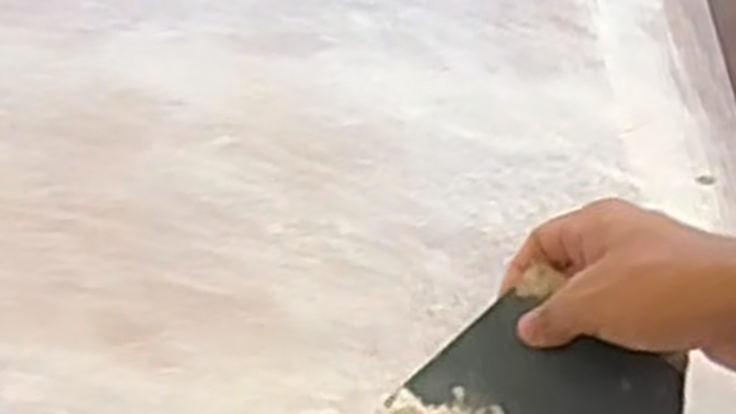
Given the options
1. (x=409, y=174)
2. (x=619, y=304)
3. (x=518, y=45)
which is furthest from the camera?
(x=518, y=45)

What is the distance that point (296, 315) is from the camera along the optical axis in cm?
58.7

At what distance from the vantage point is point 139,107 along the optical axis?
0.67 m

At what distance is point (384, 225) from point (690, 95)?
21.9 cm

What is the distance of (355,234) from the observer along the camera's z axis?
625 millimetres

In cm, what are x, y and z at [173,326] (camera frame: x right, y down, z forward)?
(-9.7, 5.9, 57.3)

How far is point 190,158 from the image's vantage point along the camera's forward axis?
651mm

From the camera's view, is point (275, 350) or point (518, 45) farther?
point (518, 45)

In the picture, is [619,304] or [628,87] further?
[628,87]

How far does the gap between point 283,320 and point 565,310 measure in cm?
14.7

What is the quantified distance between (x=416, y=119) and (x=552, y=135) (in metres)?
0.08

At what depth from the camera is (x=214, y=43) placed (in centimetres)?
70.4

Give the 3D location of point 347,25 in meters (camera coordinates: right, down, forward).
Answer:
(-0.013, -0.113, 0.723)

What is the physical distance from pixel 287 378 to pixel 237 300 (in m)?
0.05

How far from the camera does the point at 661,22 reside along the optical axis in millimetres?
752

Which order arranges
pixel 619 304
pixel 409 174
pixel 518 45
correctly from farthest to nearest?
pixel 518 45, pixel 409 174, pixel 619 304

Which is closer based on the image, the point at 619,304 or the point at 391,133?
the point at 619,304

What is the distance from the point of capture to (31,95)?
2.192 feet

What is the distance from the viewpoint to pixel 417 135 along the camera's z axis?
674 mm

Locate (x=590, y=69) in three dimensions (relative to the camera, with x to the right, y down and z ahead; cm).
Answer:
(13.6, -8.4, 72.0)

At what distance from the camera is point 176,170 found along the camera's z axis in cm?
64.5

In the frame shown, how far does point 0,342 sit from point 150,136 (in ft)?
0.52

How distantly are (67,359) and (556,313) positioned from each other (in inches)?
9.16
